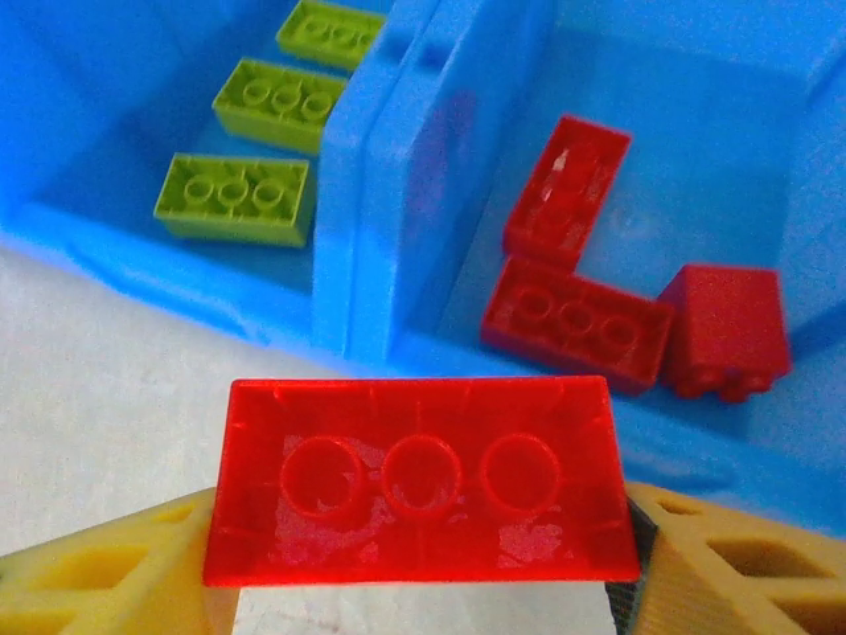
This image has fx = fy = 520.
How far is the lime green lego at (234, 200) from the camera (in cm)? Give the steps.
Real span ≈ 3.7 cm
Edge pixels: (232, 241), (238, 158)
Apparent span = √((238 - 232)² + (241 - 158)²) = 83 px
Distance from the camera = focal length × real span / apparent span = 520 × 3.7 / 83 = 23.2 cm
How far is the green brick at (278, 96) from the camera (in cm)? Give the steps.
Real span ≈ 3.7 cm
Edge pixels: (267, 143), (286, 67)
Apparent span = √((286 - 267)² + (143 - 67)²) = 78 px
Distance from the camera = focal length × real span / apparent span = 520 × 3.7 / 78 = 24.7 cm
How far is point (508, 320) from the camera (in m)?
0.197
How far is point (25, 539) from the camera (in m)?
0.201
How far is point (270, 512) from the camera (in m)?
0.081
